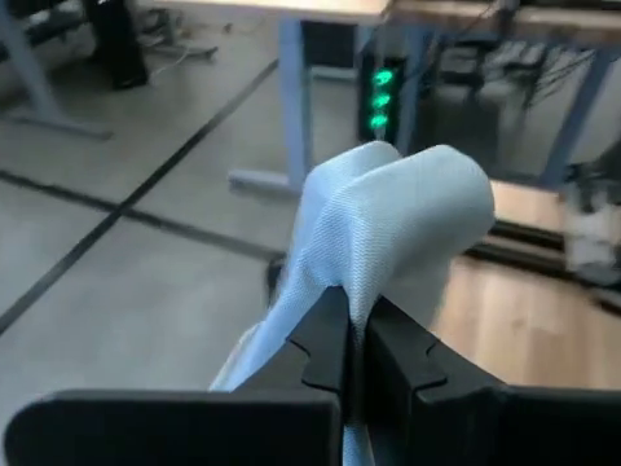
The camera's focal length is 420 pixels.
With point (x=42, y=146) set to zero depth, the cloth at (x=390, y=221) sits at -232cm.
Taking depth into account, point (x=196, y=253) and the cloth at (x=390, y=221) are 175cm apart.
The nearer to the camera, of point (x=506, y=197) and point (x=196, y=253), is point (x=506, y=197).
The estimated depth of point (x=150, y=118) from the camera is 260cm.
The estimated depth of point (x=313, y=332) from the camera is 8cm.
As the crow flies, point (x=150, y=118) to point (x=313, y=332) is 281cm.
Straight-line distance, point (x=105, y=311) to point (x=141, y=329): 18cm.
